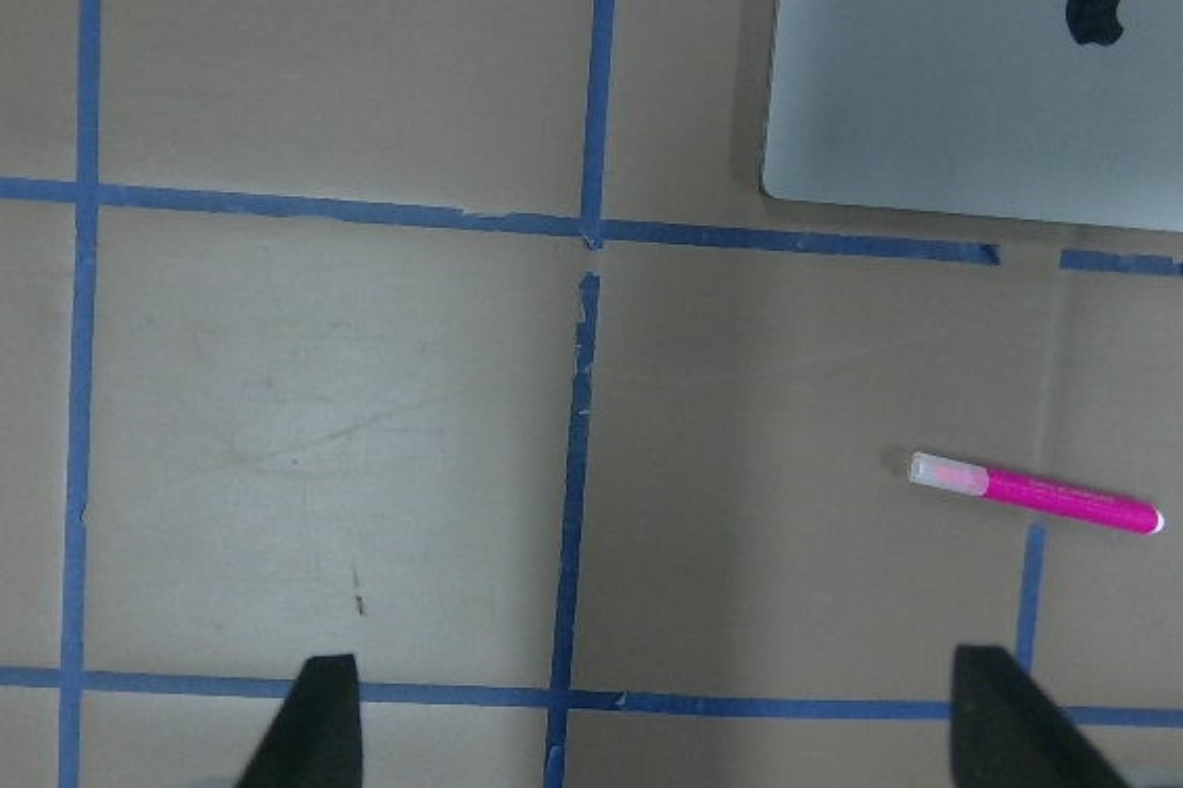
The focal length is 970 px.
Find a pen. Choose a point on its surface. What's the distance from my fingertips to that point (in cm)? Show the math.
Where the fingertips would meet: at (649, 671), depth: about 16.0 cm
Pen: at (1033, 494), depth: about 49.0 cm
Ahead = object depth - fingertip depth = 49.0 - 16.0 = 33.0 cm
Right of the fingertips: about 22.0 cm
Down from the fingertips: about 2.9 cm
Straight-line distance = sqrt(ahead^2 + right^2 + down^2) = sqrt(33.0^2 + 22.0^2 + 2.9^2) = 39.8 cm
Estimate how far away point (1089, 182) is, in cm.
47.9
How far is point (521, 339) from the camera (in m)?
0.478
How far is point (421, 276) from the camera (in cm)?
47.3
